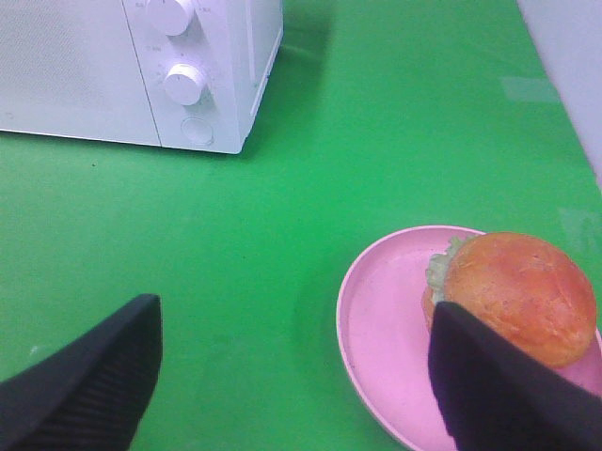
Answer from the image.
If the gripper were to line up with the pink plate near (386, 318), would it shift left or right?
Right.
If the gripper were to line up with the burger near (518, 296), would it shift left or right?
Right.
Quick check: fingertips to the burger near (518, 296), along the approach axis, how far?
17.5 centimetres.
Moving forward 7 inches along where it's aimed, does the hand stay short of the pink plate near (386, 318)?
Yes.
